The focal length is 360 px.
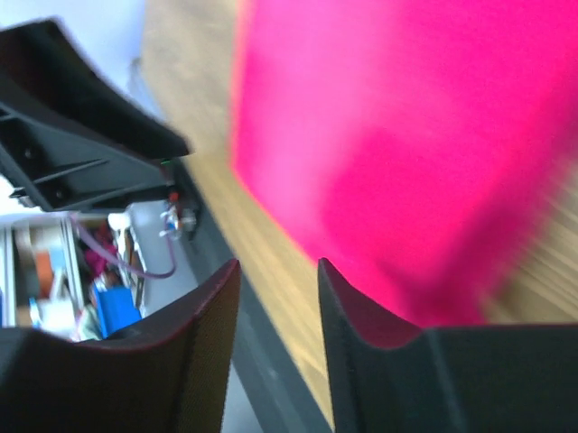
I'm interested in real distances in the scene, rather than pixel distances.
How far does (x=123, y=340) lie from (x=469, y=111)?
0.466 feet

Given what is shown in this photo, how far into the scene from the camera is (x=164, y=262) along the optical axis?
0.61 metres

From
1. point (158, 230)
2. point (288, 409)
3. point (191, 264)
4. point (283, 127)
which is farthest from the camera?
point (158, 230)

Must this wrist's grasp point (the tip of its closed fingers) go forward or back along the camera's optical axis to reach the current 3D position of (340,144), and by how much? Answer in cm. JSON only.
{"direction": "forward", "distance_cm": 4.5}

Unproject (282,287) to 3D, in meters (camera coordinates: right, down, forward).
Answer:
(-0.007, 0.055, 0.289)

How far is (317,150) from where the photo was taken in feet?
0.68

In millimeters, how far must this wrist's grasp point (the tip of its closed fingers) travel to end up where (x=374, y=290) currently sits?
67

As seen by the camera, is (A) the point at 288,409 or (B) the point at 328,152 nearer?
(B) the point at 328,152

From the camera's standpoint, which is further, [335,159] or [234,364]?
[234,364]

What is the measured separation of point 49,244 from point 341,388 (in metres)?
2.52

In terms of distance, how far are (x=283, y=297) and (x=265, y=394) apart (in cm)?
12.6

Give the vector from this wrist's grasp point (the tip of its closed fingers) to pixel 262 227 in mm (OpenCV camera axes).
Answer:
(-19, -12, 155)

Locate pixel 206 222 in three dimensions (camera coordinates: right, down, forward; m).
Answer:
(-0.100, 0.004, 0.423)

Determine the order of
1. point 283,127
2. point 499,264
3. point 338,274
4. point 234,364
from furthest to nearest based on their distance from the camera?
point 234,364, point 283,127, point 499,264, point 338,274

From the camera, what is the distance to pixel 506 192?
135 millimetres

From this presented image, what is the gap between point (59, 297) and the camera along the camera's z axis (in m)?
1.89

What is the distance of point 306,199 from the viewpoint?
0.727 feet

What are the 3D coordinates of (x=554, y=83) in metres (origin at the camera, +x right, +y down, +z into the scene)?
(0.088, -0.045, 0.118)

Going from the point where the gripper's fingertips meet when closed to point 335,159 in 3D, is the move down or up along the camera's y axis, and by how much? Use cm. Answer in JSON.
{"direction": "up", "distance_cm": 5.2}

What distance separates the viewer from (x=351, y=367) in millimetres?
60

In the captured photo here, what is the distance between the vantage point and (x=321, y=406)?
0.27 m

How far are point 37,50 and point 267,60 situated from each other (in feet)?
0.47

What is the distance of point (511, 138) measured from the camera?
13.1 centimetres

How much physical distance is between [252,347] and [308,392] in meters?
0.09

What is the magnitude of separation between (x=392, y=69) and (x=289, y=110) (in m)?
0.07

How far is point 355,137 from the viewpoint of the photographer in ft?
0.61

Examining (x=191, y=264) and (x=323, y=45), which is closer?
(x=323, y=45)
